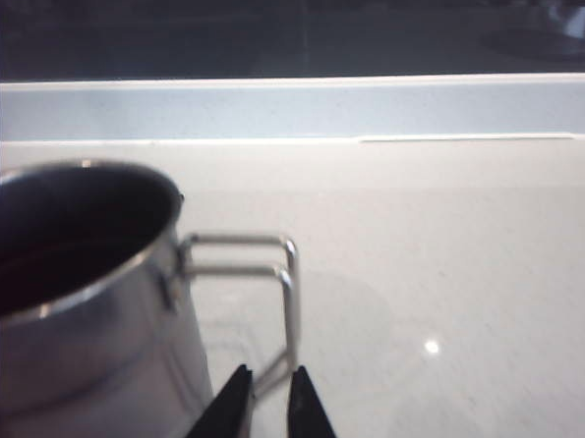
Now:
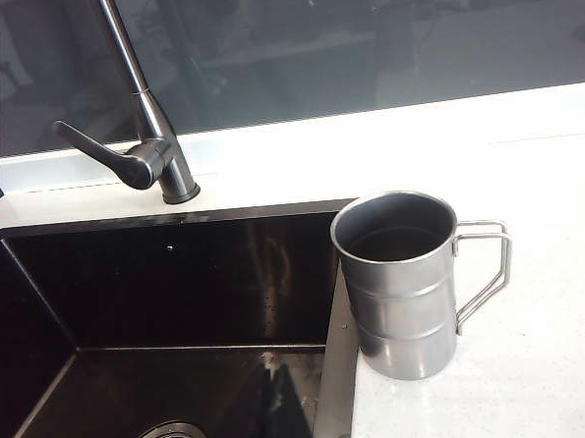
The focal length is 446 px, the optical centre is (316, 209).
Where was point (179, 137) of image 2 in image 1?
out of view
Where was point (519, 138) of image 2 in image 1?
[402, 139]
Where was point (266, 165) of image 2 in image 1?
[63, 141]
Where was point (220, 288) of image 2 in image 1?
out of view
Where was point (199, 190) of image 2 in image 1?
out of view
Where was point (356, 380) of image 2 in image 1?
out of view
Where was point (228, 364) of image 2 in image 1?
out of view
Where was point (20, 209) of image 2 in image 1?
out of view
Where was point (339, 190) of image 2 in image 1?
hidden
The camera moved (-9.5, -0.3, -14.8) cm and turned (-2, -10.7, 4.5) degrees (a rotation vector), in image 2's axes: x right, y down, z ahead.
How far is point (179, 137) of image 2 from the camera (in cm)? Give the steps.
Same point in image 1: out of view, so can't triangulate
Estimated depth ≈ 61.4 cm
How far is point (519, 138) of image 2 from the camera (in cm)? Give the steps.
Same point in image 1: (402, 139)
Lens distortion: small
Corrected for the turn = (402, 139) rotated by (2, 10.7, -4.5) degrees = (487, 108)
Parallax in x = 487 - 519 = -32 px
Pixels from centre = 487 - 316 = 171 px
Depth = (focal length · move right - pixels from centre · move ahead) / parallax = (446 · (-9.5) - 171 · (-14.8)) / (-32) = (-4237 - (-2530.8)) / (-32) = -1706.2 / (-32) = 53.3 cm
